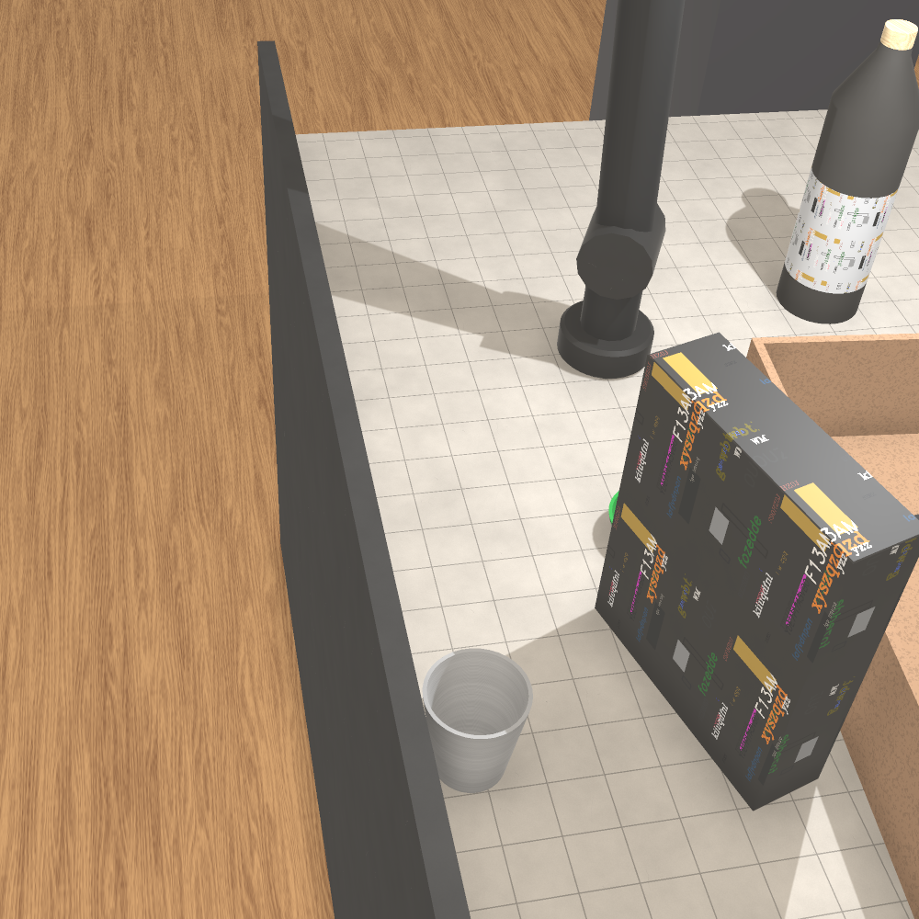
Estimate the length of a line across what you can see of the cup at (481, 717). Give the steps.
True size: about 10.0 cm
Endpoints: (468, 649), (495, 784)
Size in pixels = sqrt((495 - 468)^2 + (784 - 649)^2) = 138 px
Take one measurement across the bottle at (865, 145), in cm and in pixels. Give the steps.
True size: about 31.5 cm
Endpoints: (815, 322), (901, 19)
Size in pixels = sqrt((901 - 815)^2 + (322 - 19)^2) = 315 px
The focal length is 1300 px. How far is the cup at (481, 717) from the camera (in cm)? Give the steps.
Depth = focal length * true size / size in pixels = 1300 * 10.0 / 138 = 94.2 cm
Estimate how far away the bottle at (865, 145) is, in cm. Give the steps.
Depth = focal length * true size / size in pixels = 1300 * 31.5 / 315 = 130.0 cm
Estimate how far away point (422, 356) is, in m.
1.299
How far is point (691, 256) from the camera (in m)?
1.457
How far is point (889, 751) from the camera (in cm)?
91.8
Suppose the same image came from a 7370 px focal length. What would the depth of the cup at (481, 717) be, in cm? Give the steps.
Depth = focal length * true size / size in pixels = 7370 * 10.0 / 138 = 534.1 cm
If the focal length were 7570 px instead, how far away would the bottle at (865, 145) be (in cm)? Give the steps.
Depth = focal length * true size / size in pixels = 7570 * 31.5 / 315 = 757.0 cm
